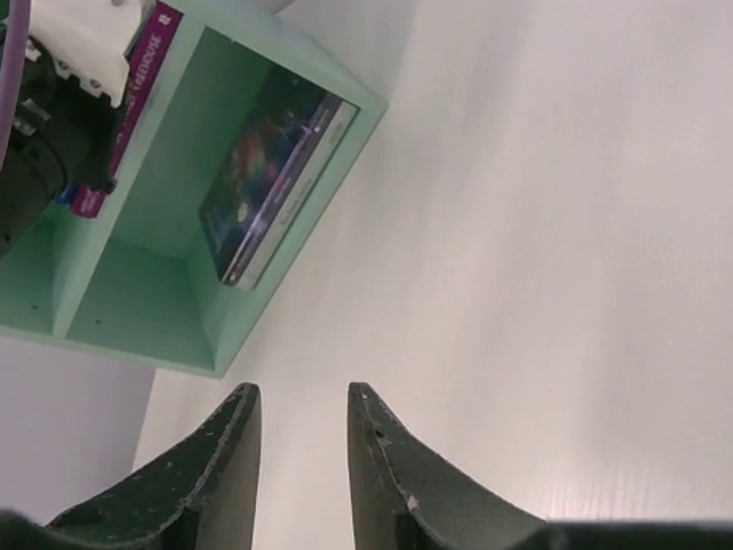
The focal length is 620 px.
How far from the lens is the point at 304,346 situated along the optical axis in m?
0.57

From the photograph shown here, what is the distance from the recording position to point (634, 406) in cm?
31.8

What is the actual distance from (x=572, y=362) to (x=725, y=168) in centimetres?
12.3

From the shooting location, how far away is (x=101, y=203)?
1.755 feet

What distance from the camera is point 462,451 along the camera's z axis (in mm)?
393

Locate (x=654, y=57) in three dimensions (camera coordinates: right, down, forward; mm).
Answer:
(162, -122, 367)

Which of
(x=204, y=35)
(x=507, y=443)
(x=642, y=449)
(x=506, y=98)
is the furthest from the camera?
(x=204, y=35)

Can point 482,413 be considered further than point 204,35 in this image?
No

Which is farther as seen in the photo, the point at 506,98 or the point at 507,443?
the point at 506,98

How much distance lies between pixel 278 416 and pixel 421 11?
1.278ft

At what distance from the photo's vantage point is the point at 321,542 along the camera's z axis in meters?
0.47

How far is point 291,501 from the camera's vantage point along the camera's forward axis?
520 millimetres

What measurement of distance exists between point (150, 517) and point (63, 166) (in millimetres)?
335

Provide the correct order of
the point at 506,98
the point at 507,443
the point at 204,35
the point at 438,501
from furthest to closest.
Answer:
the point at 204,35
the point at 506,98
the point at 507,443
the point at 438,501

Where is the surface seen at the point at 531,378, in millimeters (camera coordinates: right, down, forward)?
(97, 61, 370)

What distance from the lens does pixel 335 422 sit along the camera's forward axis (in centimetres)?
50.1

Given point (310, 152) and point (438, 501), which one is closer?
point (438, 501)

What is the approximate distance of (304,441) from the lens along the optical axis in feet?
1.74

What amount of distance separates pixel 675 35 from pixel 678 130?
0.06 metres

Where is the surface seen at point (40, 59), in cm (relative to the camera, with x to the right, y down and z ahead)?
(-17.8, -11.8, 32.8)

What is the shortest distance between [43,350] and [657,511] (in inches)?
31.03

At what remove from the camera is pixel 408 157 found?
526mm

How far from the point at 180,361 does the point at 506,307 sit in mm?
396
